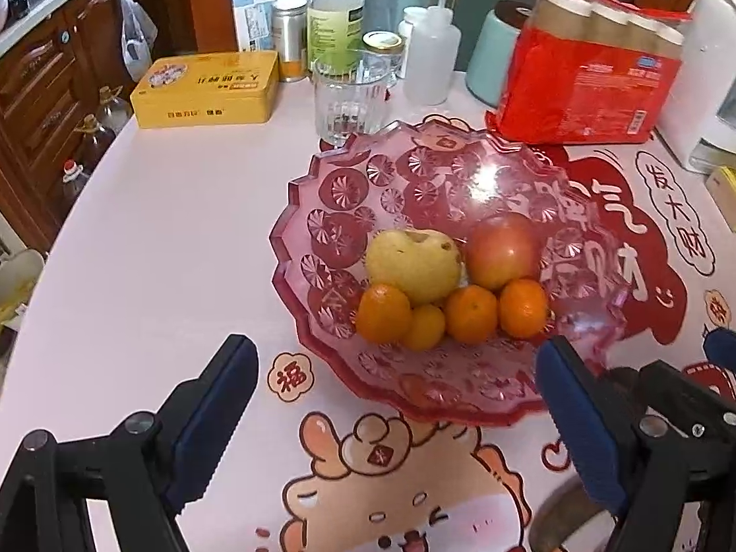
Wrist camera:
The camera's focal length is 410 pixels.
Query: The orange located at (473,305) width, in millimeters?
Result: Something like 39 millimeters.
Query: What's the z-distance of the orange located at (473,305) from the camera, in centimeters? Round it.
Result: It's about 29 centimeters away.
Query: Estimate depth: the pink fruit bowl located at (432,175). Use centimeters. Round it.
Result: Depth: 38 centimeters.
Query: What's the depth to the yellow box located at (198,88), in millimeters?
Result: It's about 418 millimeters away.
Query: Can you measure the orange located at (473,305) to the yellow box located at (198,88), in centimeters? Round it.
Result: roughly 39 centimeters
